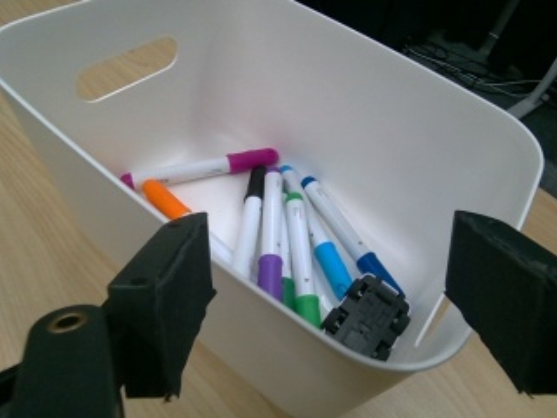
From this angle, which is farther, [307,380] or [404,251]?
[404,251]

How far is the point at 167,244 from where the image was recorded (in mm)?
82

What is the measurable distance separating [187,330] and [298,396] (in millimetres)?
131

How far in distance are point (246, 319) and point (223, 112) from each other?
246 mm

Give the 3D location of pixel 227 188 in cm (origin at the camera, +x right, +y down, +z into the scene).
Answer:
(-4.5, -1.8, 33.6)

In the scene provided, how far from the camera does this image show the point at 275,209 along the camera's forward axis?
0.295 meters

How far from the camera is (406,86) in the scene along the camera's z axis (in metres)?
0.243

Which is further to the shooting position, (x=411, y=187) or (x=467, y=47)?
(x=467, y=47)

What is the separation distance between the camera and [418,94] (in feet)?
0.788

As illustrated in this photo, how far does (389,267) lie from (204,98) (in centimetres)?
21.8

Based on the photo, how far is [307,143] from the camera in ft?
1.078

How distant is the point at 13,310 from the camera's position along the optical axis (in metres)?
0.256

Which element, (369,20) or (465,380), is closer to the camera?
(465,380)

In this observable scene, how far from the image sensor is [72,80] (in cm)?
24.1

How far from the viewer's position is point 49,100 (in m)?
0.234

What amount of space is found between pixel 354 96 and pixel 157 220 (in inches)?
7.47

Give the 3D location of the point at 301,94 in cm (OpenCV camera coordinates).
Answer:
(1.9, -9.2, 30.3)
